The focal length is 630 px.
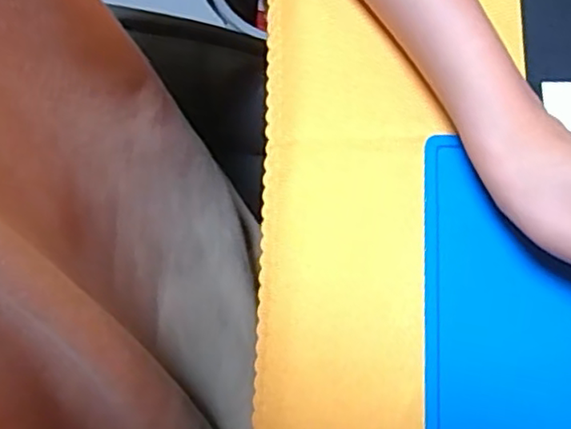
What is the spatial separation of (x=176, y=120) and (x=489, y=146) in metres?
0.195

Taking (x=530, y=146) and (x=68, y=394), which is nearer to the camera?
(x=530, y=146)

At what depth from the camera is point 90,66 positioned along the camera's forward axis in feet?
1.037

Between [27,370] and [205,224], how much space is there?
14.3 centimetres

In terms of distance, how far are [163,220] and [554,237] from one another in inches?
8.85

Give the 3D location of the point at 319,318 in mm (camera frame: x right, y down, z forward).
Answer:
(16, 47, 283)

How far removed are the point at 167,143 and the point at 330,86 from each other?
108 millimetres

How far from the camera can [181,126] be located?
383 millimetres

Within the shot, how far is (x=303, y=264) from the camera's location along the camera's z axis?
291mm

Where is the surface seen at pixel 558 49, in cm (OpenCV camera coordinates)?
(13.5, -8.2, 29.8)

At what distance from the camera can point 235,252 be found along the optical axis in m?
0.423

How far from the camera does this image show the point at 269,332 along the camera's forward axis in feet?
0.950

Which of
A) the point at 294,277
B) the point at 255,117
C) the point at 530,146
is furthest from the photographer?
the point at 255,117

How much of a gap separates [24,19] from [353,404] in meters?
0.206

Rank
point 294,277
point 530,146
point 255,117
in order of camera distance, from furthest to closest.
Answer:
point 255,117
point 294,277
point 530,146

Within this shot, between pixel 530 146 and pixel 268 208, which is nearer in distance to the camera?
pixel 530 146

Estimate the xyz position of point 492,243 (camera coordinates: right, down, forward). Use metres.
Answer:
(0.096, 0.013, 0.279)

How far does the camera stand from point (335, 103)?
0.312m

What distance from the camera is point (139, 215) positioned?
360 mm

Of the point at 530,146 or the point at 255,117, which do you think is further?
the point at 255,117

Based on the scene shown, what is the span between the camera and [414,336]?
0.272 metres

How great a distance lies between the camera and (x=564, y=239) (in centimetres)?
22.5

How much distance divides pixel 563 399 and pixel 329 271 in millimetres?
120
